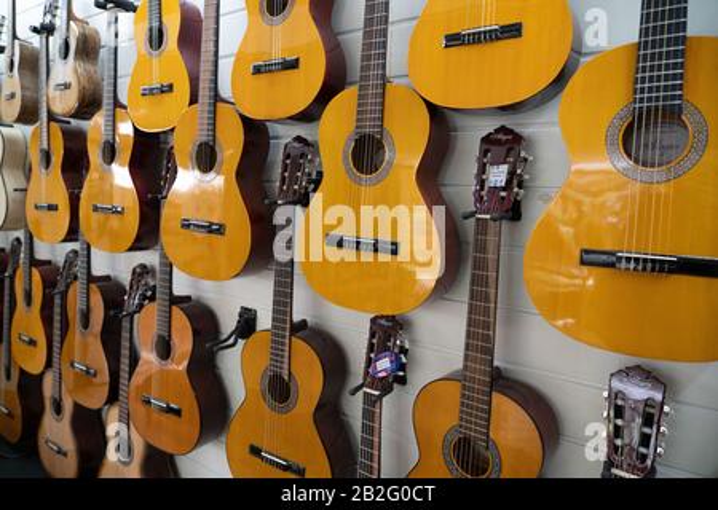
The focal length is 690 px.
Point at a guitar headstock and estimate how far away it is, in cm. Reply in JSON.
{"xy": [634, 421], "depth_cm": 115.4}
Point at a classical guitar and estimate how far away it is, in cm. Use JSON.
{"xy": [481, 394], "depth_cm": 128.6}
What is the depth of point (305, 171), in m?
1.53
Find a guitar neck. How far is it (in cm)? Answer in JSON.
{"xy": [481, 332], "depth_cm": 129.8}
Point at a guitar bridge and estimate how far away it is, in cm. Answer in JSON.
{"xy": [484, 35], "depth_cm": 121.9}
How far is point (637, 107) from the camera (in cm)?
108.8
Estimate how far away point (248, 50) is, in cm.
158.0
